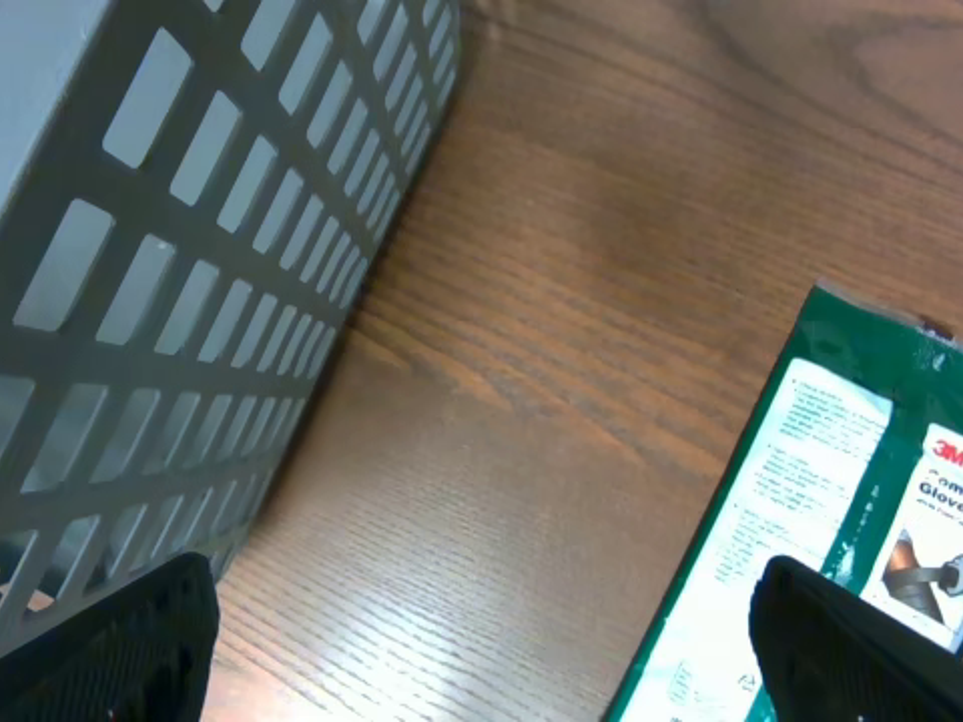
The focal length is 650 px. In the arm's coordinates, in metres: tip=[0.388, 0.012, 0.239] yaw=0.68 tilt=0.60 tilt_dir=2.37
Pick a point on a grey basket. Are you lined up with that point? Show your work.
Grey basket: pixel (109, 269)
Going straight down, the gripper lands at: (513, 494)
Offset right in the image: about -0.076 m
Offset up in the image: about 0.057 m
Image right, in the arm's axes = (cos(yaw), sin(yaw)) = (cos(0.68), sin(0.68)) = (0.778, 0.629)
Image up, in the arm's axes = (-sin(yaw), cos(yaw)) = (-0.629, 0.778)
Move = offset right * image right + offset up * image up = -0.076 * (0.778, 0.629) + 0.057 * (-0.629, 0.778) = (-0.095, -0.003) m
Goal = tip + move = (0.388, 0.012) + (-0.095, -0.003) = (0.293, 0.009) m
Length of the move = sqrt((-0.095)^2 + (-0.003)^2) = 0.095 m
Lined up (within 0.02 m)? 0.095 >= 0.02, so no
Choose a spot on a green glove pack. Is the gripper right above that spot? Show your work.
Green glove pack: pixel (907, 438)
Going straight down, the gripper lands at: (513, 494)
Offset right in the image: about 0.191 m
Offset up in the image: about 0.029 m
Image right, in the arm's axes = (cos(yaw), sin(yaw)) = (cos(0.68), sin(0.68)) = (0.778, 0.629)
Image up, in the arm's axes = (-sin(yaw), cos(yaw)) = (-0.629, 0.778)
Move = offset right * image right + offset up * image up = 0.191 * (0.778, 0.629) + 0.029 * (-0.629, 0.778) = (0.130, 0.143) m
Goal = tip + move = (0.388, 0.012) + (0.130, 0.143) = (0.518, 0.155) m
Length of the move = sqrt(0.130^2 + 0.143^2) = 0.193 m
Lined up (within 0.02 m)? 0.193 >= 0.02, so no
